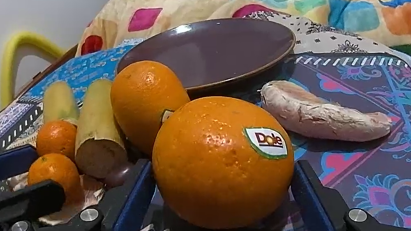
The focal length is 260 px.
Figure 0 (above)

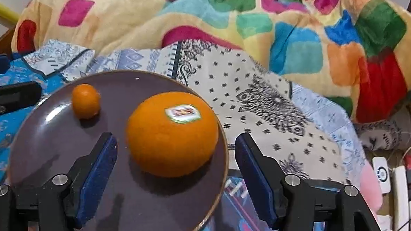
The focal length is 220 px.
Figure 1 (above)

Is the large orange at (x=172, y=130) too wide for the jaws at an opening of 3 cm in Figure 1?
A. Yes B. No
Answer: A
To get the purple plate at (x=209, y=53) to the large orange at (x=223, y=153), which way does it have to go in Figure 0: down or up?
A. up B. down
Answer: B
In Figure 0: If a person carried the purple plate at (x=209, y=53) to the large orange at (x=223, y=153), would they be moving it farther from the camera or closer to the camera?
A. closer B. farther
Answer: A
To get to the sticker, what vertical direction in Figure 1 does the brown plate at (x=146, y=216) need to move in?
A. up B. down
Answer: A
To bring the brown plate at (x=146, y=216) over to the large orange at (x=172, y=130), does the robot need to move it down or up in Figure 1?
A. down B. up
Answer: B
